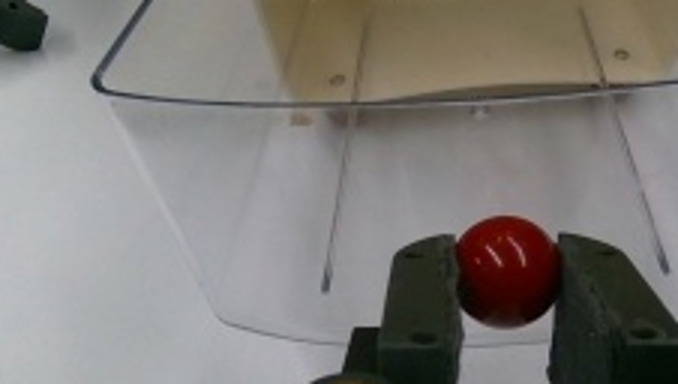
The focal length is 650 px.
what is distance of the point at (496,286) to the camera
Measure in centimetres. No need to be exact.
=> About 9 centimetres.
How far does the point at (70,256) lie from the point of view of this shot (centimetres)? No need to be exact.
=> About 21 centimetres.
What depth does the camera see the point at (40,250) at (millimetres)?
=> About 219 millimetres.
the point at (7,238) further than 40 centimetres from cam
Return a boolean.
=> False
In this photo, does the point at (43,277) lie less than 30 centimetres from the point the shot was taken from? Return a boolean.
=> True
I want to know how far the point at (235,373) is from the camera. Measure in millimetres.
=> About 174 millimetres.
